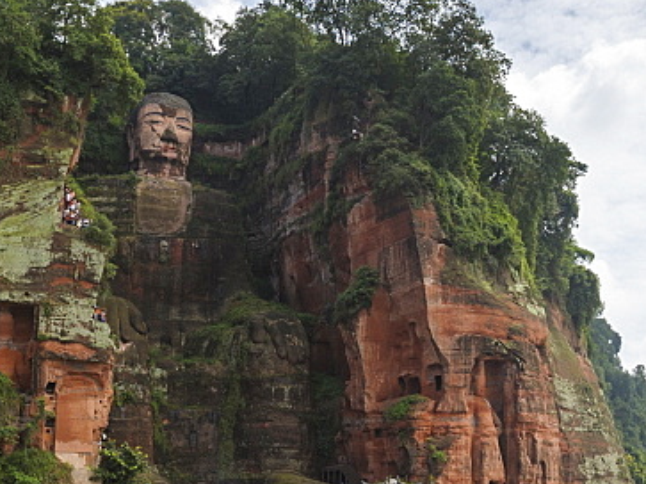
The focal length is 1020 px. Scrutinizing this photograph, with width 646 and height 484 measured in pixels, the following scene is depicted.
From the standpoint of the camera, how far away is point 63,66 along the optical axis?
45734 mm

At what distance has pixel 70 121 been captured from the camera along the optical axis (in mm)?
45046

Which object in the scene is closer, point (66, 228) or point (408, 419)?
point (66, 228)

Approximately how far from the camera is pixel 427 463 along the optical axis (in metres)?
51.1

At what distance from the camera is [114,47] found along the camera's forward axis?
46.2 m

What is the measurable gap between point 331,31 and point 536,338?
79.5 ft

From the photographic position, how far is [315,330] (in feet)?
197

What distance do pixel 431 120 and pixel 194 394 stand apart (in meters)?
21.2

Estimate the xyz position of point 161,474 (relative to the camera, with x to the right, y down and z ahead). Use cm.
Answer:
(-774, 1104, 4841)

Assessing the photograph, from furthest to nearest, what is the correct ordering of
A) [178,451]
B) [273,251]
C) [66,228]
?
[273,251] → [178,451] → [66,228]

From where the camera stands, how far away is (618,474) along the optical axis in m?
70.6

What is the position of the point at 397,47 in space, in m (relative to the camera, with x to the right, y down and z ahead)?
(4.58, -12.05, 62.74)

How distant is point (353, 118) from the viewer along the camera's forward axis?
62.0 m

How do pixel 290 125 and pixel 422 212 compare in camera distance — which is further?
pixel 290 125

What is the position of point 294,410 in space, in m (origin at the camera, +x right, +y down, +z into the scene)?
(-1.58, 9.10, 55.44)

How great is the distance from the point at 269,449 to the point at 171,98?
25.7m

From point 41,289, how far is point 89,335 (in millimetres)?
2688

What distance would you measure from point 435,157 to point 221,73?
25149mm

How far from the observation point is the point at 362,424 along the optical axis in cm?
5465

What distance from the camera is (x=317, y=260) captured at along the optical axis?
61915 millimetres

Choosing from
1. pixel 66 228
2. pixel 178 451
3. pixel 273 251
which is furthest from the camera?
pixel 273 251

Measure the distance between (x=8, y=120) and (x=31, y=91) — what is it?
1.99 metres

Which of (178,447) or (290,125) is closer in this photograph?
(178,447)
